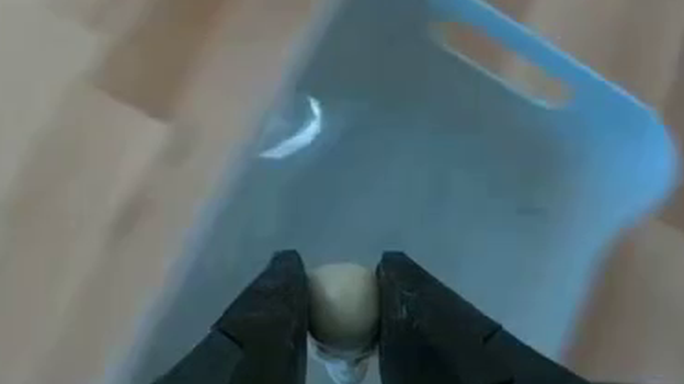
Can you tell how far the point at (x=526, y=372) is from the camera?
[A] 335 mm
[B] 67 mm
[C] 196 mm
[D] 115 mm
B
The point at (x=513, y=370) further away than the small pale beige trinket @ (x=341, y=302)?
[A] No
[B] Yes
A
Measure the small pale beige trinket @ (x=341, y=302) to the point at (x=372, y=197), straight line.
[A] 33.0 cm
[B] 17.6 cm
B
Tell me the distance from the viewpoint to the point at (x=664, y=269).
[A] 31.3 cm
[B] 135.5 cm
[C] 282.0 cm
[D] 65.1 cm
A
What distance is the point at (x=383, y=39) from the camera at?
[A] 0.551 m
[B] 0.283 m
B
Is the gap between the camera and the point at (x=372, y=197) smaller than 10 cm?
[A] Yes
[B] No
B
